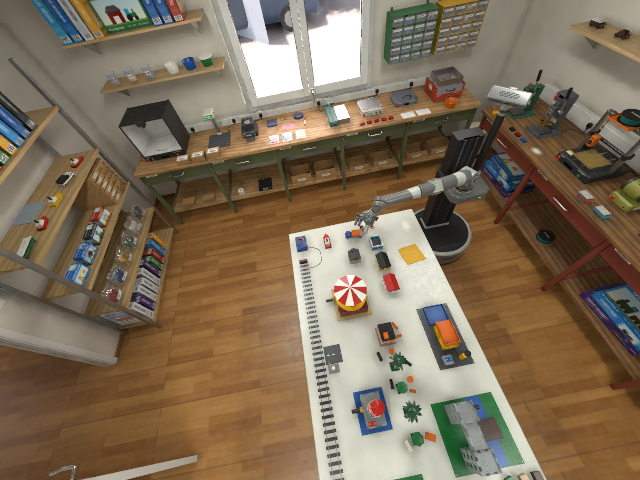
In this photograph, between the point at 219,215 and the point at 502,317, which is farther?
the point at 219,215

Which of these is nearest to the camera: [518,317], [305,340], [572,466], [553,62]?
[305,340]

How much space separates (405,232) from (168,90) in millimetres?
2690

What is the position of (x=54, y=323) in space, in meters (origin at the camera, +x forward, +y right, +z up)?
(2.013, -2.027, -0.637)

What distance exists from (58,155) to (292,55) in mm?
6472

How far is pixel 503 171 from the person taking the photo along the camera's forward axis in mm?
2711

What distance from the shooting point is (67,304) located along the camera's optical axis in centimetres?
214.1

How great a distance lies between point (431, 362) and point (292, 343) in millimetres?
1297

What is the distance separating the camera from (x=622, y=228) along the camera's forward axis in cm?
172.7

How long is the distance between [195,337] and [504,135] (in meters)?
3.49

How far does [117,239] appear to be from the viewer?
8.831 feet

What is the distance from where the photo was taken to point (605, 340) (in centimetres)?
193.9

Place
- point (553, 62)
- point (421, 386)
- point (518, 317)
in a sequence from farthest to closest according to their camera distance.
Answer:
1. point (553, 62)
2. point (518, 317)
3. point (421, 386)

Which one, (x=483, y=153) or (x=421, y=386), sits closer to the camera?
(x=421, y=386)

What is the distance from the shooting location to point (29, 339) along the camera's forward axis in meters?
1.83

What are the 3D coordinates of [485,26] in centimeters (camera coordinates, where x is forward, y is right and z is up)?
(266.5, 167.3, 215.8)

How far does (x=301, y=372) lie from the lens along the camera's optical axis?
7.392ft

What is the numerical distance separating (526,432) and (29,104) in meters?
4.59

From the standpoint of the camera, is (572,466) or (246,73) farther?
(246,73)

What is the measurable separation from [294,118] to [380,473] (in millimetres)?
3001

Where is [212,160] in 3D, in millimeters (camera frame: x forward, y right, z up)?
(2673, -1090, 806)

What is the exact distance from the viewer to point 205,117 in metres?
2.60

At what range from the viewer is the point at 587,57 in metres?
2.17
